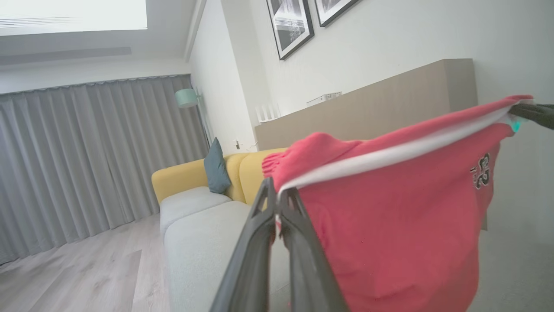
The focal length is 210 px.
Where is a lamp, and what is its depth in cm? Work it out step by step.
Pixel: (187, 98)
Opposite edges: (176, 100), (197, 96)
Size in the image = √((197 - 176)² + (100 - 96)²) = 21 px
Physical size ≈ 29.4 cm
Distance = focal length · physical size / size in the image = 210 · 29.4 / 21 = 294.0 cm
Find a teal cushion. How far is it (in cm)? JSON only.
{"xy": [216, 167], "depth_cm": 189.4}
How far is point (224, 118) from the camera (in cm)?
262.2
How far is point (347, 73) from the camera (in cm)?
127.7
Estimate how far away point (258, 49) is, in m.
2.011
